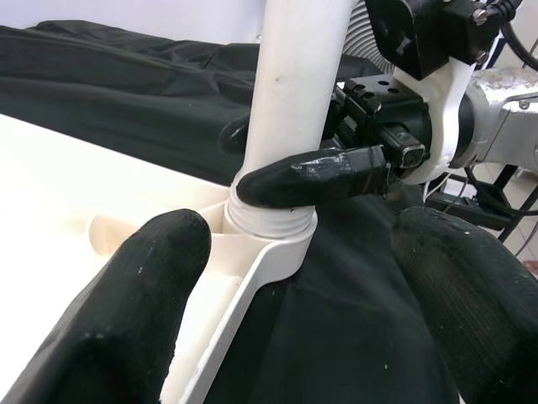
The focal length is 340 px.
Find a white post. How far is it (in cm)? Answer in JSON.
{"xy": [303, 34], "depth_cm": 14.5}
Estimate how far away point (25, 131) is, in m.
0.229
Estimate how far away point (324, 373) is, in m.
0.171
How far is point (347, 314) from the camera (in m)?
0.203
